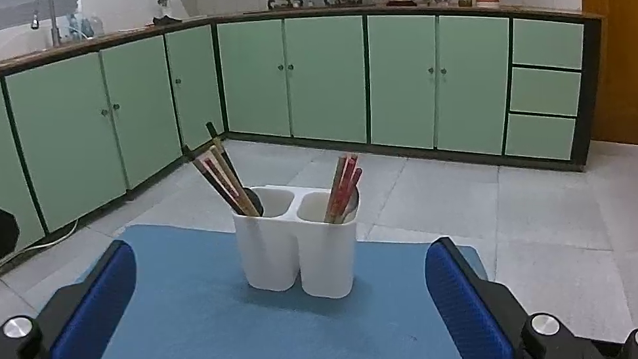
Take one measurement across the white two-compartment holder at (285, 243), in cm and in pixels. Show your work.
Actual span ≈ 14.1 cm
Edge pixels: (236, 237), (354, 245)
Span in pixels = √((354 - 236)² + (245 - 237)²) = 118 px
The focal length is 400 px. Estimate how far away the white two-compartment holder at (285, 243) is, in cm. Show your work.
Depth = focal length · actual span / span in pixels = 400 · 14.1 / 118 = 47.8 cm
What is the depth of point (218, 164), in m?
0.43
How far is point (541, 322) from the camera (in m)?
0.07
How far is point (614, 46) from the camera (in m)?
1.73
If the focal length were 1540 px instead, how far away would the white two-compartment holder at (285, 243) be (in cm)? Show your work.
Depth = focal length · actual span / span in pixels = 1540 · 14.1 / 118 = 184.0 cm
